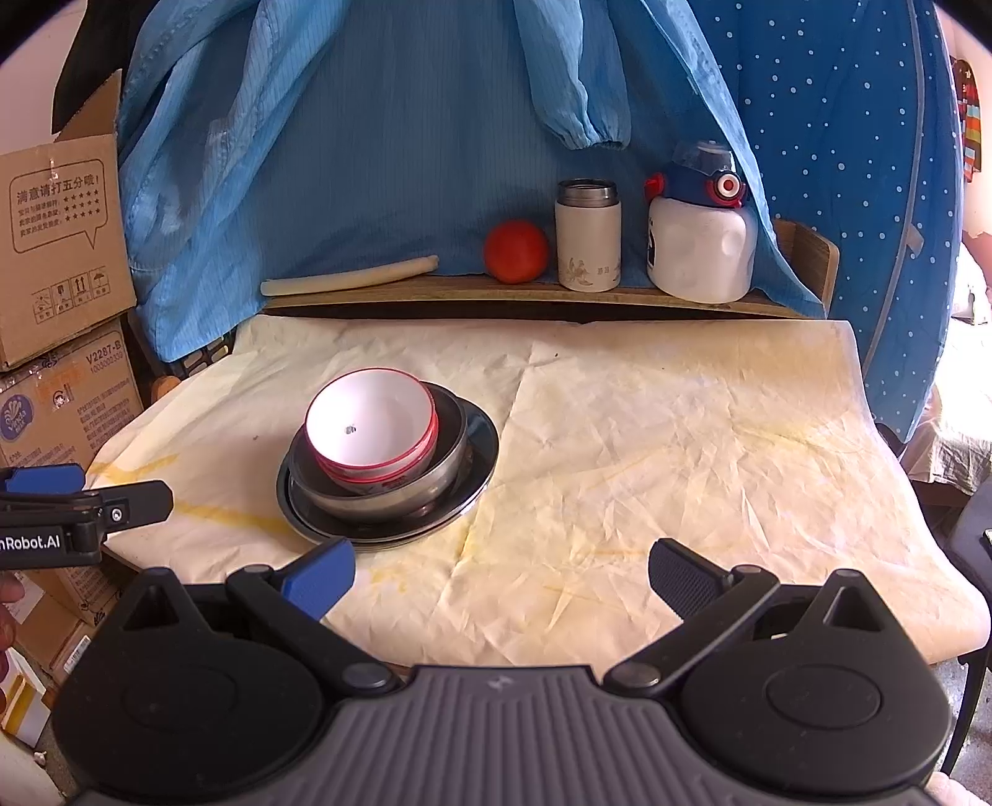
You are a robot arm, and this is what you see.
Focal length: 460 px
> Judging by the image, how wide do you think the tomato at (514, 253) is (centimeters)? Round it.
7 cm
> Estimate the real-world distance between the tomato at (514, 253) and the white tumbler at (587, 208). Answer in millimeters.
93 mm
